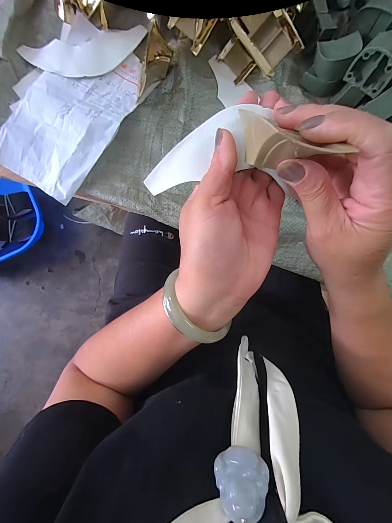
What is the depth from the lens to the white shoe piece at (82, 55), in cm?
30.2
